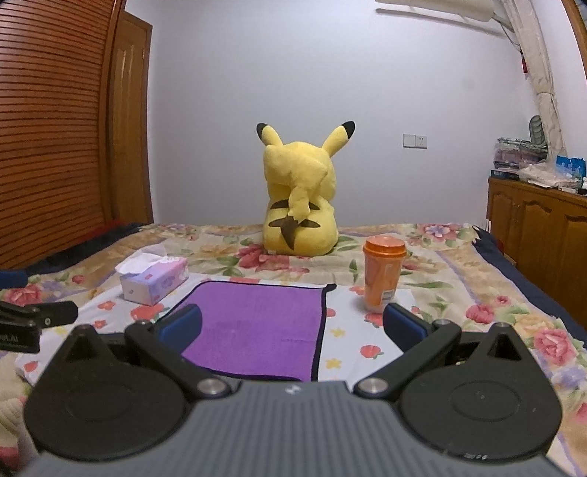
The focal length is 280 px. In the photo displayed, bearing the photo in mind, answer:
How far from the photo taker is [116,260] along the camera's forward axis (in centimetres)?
74.1

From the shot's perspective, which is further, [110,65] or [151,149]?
[151,149]

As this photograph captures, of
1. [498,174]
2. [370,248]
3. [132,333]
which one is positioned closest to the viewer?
[132,333]

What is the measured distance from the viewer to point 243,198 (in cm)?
191.0

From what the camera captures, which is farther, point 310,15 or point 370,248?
point 310,15

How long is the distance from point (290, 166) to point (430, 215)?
1.351m

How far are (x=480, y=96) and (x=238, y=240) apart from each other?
187.5cm

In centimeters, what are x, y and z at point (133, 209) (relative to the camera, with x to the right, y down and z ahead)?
(-119.0, -21.6, 180.2)

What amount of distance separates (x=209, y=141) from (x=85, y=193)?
114.4 centimetres

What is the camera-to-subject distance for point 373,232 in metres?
1.027

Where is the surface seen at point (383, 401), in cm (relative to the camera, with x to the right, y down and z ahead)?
(1.9, 3.5, 4.9)

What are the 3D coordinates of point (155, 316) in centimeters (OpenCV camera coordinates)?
(-26.7, 15.0, 47.0)

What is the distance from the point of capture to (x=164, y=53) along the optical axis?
1.672 m

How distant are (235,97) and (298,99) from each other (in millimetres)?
447

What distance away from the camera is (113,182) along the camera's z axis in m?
0.971

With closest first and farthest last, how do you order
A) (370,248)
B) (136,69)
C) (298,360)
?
(298,360) → (370,248) → (136,69)

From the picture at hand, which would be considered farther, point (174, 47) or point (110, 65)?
point (174, 47)

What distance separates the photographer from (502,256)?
0.772 meters

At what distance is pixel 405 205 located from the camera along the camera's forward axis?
5.723ft

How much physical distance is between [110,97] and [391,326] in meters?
1.280

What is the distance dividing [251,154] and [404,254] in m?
1.560

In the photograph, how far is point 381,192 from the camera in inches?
68.99

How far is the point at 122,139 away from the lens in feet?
5.248
